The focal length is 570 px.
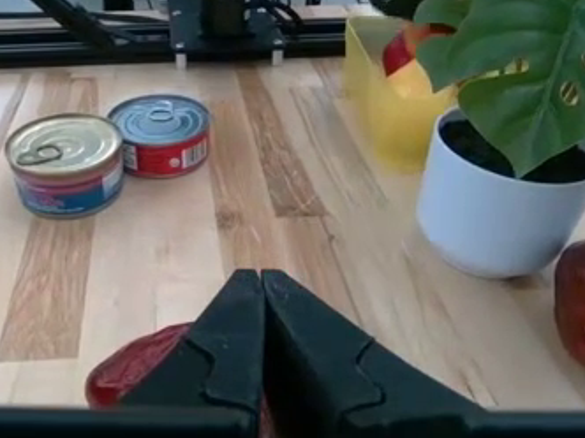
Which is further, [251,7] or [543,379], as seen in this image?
[251,7]

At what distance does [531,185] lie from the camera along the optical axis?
32.7cm

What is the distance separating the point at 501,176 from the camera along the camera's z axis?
0.33 m

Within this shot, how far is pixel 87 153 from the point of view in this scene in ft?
1.29

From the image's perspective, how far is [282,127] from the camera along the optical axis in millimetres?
527

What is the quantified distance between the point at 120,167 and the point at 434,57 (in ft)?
0.79

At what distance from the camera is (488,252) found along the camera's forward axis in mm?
365

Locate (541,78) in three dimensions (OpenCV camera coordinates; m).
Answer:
(0.104, -0.060, 0.259)

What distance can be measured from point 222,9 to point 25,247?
0.36m

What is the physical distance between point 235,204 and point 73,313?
5.85 inches

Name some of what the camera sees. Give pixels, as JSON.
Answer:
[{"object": "red fruit", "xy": [143, 368]}]

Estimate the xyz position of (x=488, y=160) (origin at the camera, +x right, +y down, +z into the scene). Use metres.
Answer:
(0.113, -0.035, 0.356)

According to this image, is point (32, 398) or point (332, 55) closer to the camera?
point (32, 398)

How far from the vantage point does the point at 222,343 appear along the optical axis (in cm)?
7.3

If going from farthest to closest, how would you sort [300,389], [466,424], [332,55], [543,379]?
[332,55] > [543,379] > [300,389] > [466,424]

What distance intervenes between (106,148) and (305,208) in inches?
6.06

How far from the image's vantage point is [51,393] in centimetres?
28.8

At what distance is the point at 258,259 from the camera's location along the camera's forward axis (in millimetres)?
386
